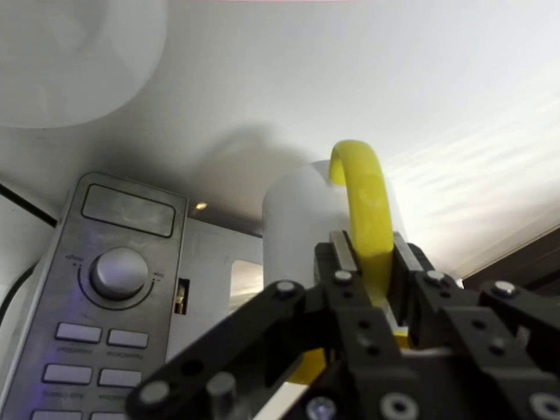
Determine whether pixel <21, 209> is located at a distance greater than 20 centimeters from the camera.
yes
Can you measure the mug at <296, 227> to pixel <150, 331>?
Estimated: 12.1 centimeters.
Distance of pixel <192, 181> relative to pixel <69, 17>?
Roughly 14.5 centimeters.
